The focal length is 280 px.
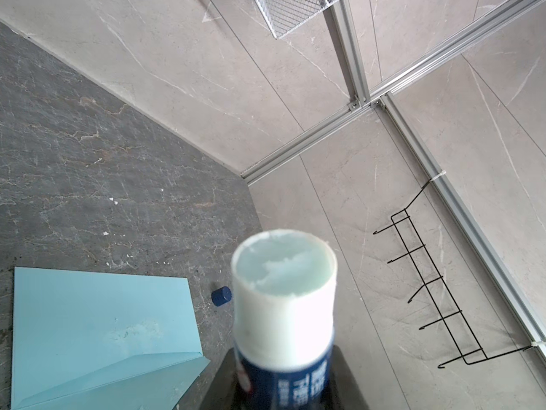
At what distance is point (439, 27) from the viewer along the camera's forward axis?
0.69 metres

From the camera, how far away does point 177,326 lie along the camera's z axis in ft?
1.29

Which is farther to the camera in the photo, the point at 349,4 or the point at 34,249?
the point at 349,4

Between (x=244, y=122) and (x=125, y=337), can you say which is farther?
(x=244, y=122)

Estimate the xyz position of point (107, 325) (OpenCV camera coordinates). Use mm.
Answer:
(-178, 121, 312)

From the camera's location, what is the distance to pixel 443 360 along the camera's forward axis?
0.61 m

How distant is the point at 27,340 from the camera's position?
0.25 m

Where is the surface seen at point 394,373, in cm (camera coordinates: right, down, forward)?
(28.5, 36.7, 64.9)

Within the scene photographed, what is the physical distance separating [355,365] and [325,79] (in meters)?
0.67

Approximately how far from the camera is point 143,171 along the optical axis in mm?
482

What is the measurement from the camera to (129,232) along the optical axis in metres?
0.40

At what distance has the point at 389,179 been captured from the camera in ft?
2.47

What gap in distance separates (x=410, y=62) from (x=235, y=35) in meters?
0.51

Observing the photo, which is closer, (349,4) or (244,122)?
(349,4)

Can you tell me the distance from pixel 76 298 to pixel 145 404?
0.405 ft

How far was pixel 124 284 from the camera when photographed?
0.35 meters

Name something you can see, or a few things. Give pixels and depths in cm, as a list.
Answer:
- uncapped glue stick (282, 299): 5.5 cm
- blue cap (221, 295): 48.2 cm

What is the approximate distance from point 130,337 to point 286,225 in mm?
576
